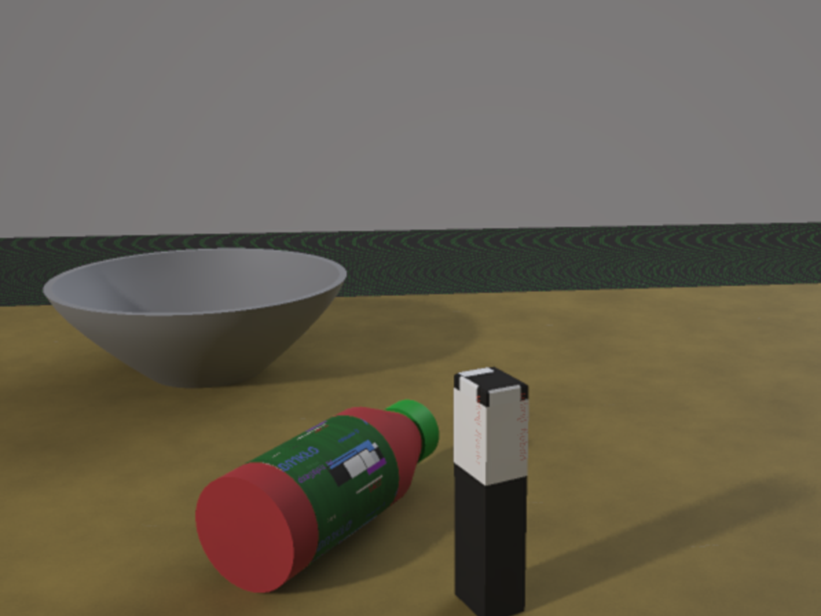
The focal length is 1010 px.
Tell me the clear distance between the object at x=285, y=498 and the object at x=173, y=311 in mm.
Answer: 114
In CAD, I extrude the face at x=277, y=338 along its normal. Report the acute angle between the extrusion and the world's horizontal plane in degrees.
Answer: 43
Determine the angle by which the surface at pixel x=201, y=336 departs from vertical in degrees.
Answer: 37
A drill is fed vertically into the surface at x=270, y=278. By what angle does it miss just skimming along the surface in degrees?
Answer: 38
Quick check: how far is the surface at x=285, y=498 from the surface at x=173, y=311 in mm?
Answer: 345
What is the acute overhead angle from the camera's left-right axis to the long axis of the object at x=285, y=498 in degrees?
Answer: 58
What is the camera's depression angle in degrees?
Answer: 15
